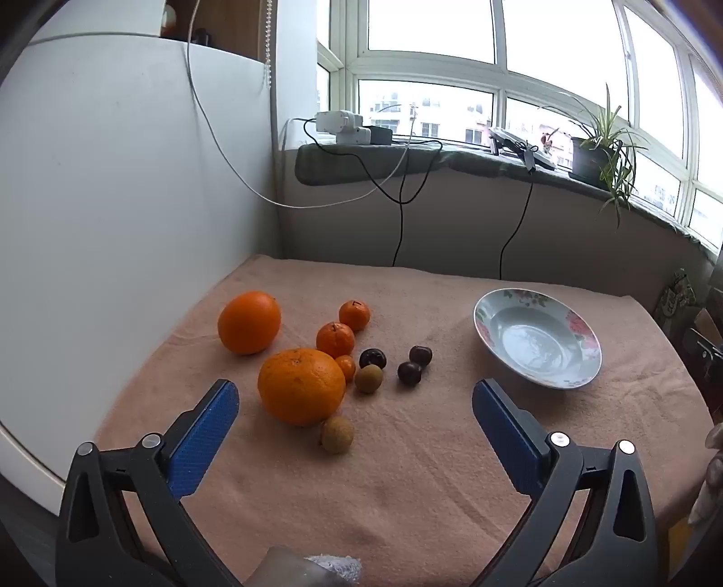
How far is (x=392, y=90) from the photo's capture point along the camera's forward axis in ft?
3.31

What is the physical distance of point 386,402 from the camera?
24.3 centimetres

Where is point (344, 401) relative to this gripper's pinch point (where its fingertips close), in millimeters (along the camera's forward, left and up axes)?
(113, 10, -58)

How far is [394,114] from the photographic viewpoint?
108.5 centimetres

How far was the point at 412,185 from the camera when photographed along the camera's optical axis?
1.646 feet

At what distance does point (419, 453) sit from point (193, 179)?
410 millimetres

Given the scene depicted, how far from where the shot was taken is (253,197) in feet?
1.56

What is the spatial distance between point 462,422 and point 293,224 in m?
0.53

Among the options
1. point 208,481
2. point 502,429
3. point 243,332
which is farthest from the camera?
point 243,332

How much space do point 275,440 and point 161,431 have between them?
11.8 cm

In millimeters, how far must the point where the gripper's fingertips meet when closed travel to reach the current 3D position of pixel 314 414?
93

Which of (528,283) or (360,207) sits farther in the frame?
(360,207)

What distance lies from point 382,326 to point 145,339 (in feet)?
0.96

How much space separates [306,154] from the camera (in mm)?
505

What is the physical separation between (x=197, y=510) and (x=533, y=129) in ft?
5.25

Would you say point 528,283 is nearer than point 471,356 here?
No

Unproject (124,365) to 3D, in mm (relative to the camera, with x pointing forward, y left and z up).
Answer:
(220, 255, -72)

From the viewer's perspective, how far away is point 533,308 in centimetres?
32.9

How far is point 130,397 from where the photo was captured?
0.21m

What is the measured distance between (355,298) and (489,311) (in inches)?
7.08

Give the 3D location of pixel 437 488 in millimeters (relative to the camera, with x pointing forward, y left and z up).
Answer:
(168, -61, -142)

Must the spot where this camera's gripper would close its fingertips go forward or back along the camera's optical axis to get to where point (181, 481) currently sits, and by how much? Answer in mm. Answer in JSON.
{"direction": "back", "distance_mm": 74}

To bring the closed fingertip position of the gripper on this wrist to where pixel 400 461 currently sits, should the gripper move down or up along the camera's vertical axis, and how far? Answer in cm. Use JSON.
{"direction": "down", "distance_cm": 9.2}

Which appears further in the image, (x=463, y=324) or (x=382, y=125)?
(x=382, y=125)

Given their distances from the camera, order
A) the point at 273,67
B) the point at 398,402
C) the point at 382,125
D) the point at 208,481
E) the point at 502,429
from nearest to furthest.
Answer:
the point at 502,429 → the point at 208,481 → the point at 398,402 → the point at 273,67 → the point at 382,125

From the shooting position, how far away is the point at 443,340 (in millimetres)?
312

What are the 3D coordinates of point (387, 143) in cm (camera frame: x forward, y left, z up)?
(53.0, -6.7, 33.9)
